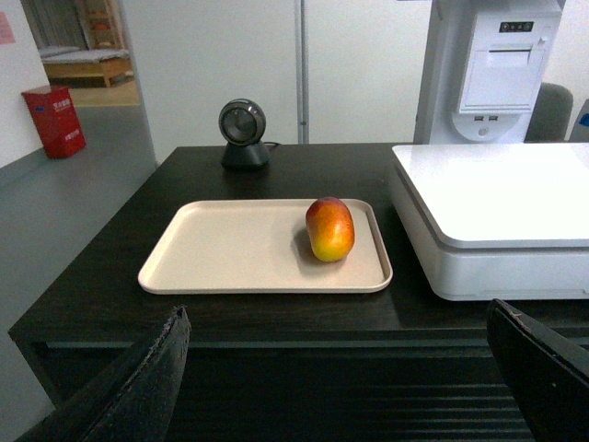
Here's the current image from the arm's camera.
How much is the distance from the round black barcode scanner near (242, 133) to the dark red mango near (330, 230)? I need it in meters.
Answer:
Approx. 0.372 meters.
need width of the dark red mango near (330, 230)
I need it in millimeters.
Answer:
Approx. 58 millimeters.
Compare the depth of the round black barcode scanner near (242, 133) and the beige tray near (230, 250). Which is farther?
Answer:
The round black barcode scanner.
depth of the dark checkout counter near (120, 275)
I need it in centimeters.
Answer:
Approx. 46.2 centimeters.
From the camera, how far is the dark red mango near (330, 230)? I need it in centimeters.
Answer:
Approx. 44.4 centimeters.
